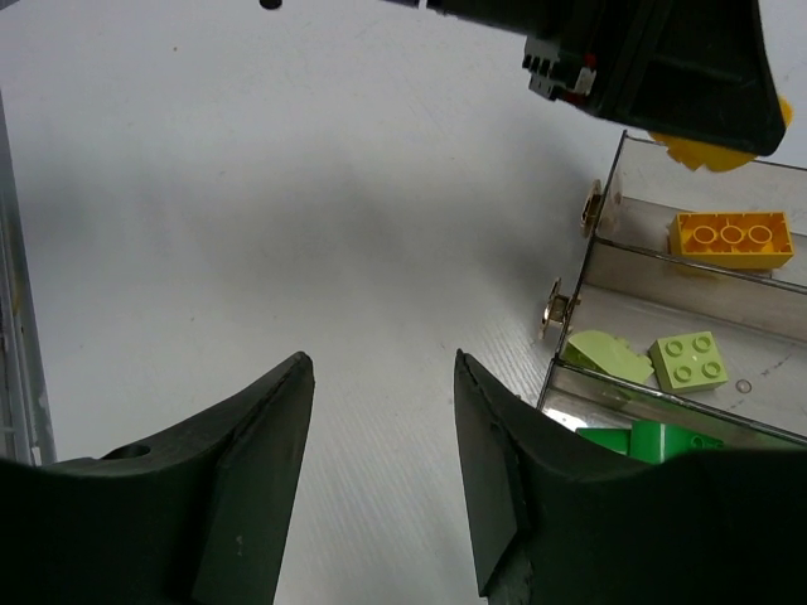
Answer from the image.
Q: Which side edge, right or left, would the pale lime green brick at 687,362 leave the frame through if it took the longest horizontal path out?
A: Left.
Q: Which way should the camera pan to bring the orange-yellow brick at 733,240 to the centre of the view, left or right?
A: Right.
